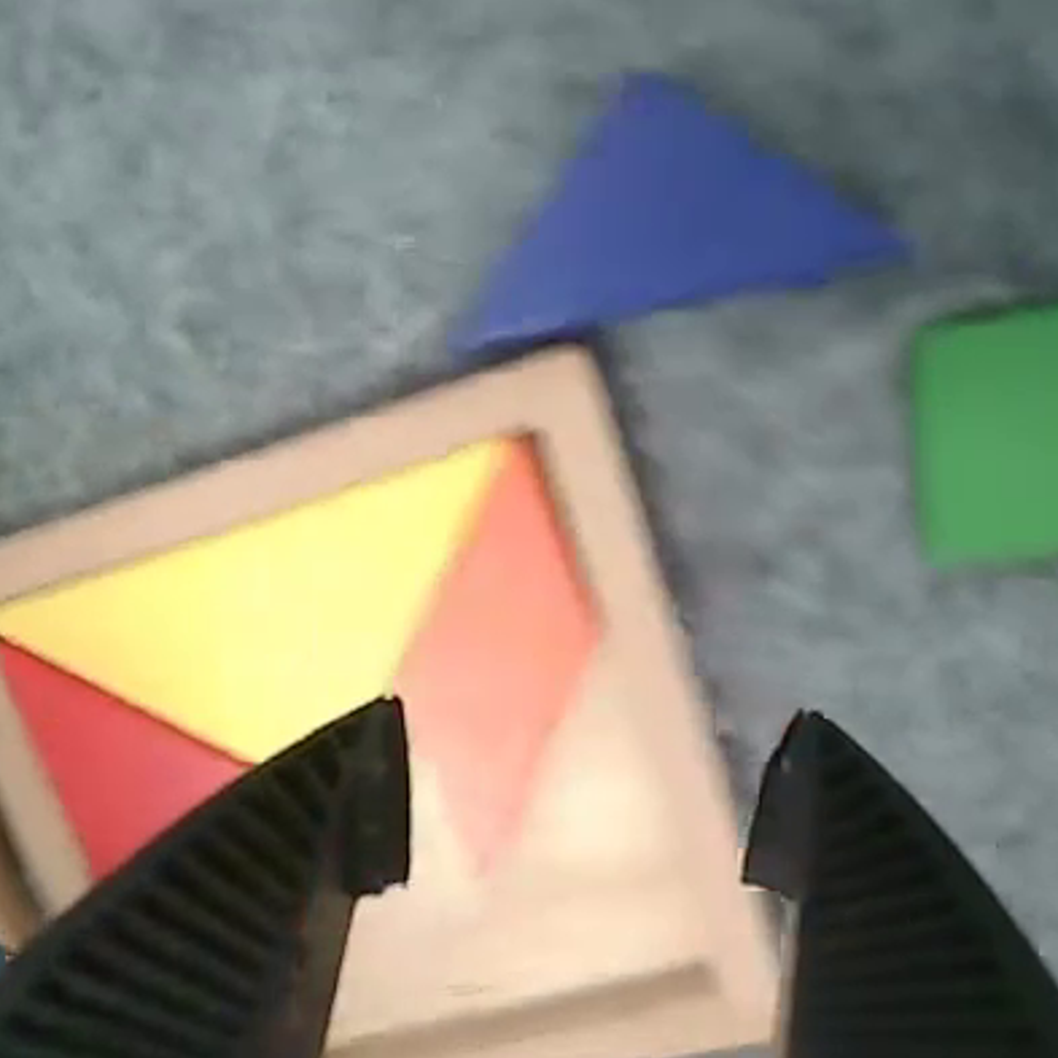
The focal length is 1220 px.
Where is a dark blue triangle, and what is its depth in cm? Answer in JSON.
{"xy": [671, 224], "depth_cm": 18.3}
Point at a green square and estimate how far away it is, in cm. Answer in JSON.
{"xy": [1051, 426], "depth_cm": 17.7}
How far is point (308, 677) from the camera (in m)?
0.21
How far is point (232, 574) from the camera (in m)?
0.21
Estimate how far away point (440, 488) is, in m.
0.20
